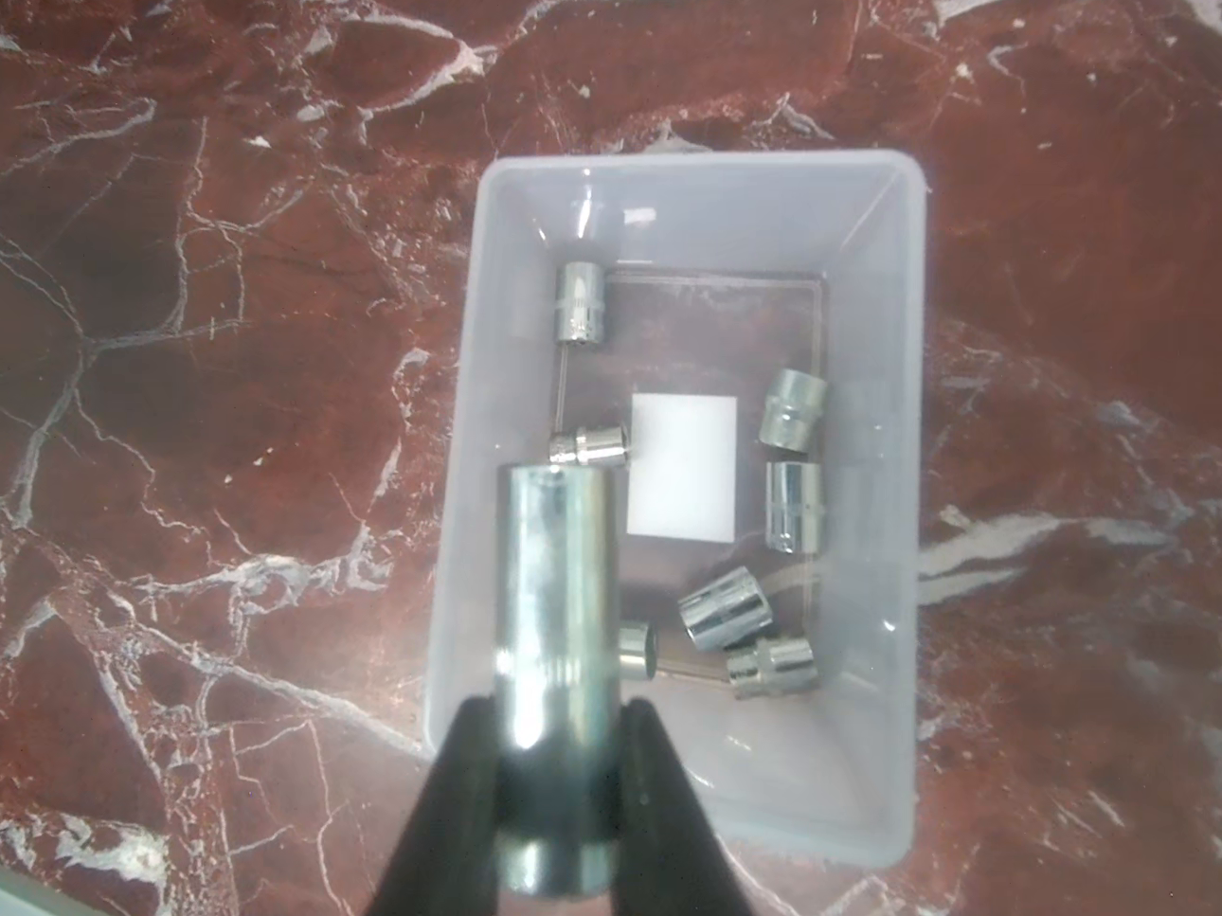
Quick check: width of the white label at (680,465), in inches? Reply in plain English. To fit around the white label at (680,465), the fingers should spread 1.4 inches.
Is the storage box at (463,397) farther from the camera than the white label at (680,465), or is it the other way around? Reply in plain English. Seen from the camera, of the storage box at (463,397) and the white label at (680,465) the further one is the white label.
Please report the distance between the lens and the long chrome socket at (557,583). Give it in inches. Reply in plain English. From where the picture was taken, the long chrome socket at (557,583) is about 3.2 inches away.
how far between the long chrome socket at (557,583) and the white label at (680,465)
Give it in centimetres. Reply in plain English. Straight-line distance, the long chrome socket at (557,583) to the white label at (680,465): 14.7 centimetres.
